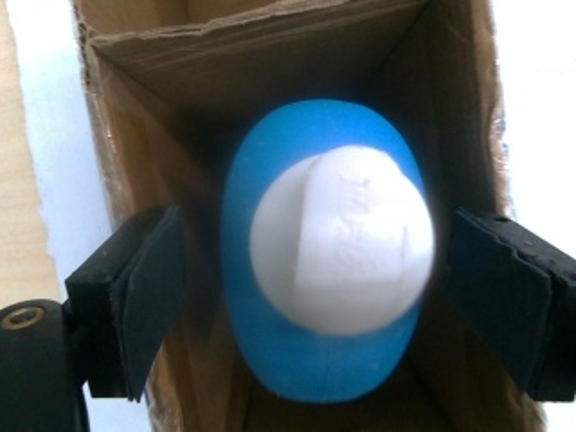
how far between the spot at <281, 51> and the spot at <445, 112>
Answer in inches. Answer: The distance is about 2.0 in.
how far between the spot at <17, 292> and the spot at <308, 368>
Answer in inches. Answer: The distance is about 10.9 in.
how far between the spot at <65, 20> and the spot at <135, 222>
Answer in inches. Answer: The distance is about 9.9 in.
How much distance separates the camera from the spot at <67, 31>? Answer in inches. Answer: The camera is 10.2 in from the spot at <67, 31>.
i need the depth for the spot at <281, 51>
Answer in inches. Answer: I'd say 4.0 in.
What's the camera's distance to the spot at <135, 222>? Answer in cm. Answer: Approximately 8.4 cm.
